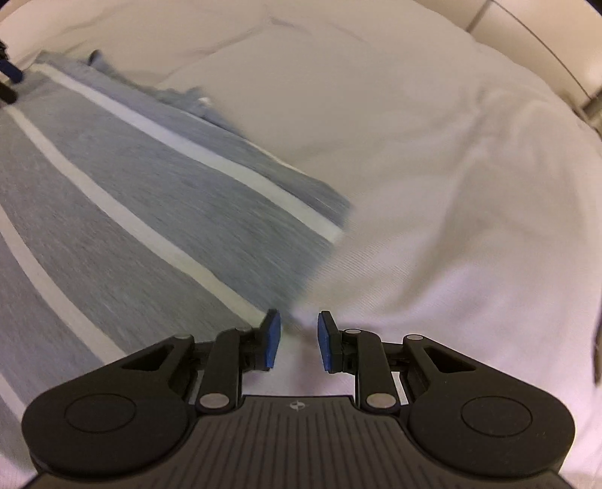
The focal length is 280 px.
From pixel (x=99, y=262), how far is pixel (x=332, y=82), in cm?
roughly 29.6 cm

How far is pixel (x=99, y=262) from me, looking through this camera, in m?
roughly 0.162 m

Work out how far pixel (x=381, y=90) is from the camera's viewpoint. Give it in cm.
roughly 29.1 cm

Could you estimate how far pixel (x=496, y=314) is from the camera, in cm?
roughly 19.4 cm

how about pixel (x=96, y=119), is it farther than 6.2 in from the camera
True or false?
true

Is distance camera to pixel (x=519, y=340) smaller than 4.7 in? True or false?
false

